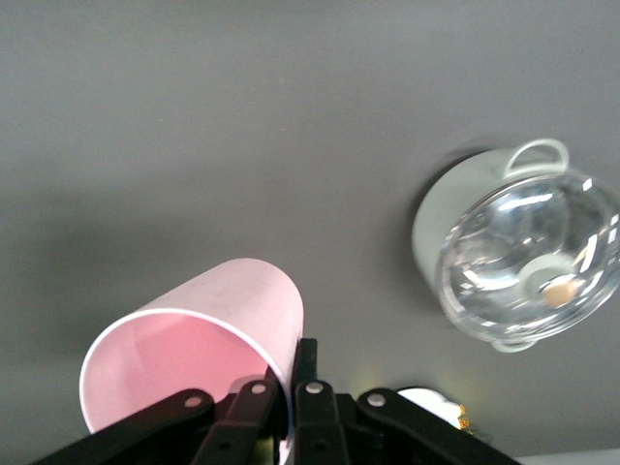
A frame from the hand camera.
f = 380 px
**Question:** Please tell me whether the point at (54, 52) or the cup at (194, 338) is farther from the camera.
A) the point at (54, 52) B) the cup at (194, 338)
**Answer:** A

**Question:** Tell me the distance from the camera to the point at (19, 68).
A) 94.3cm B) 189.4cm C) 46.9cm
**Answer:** C

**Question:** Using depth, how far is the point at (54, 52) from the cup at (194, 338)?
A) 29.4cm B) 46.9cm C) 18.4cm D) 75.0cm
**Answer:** B

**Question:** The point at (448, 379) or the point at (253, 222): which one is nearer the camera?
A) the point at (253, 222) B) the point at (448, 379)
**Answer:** A

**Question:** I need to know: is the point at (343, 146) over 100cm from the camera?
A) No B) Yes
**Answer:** A

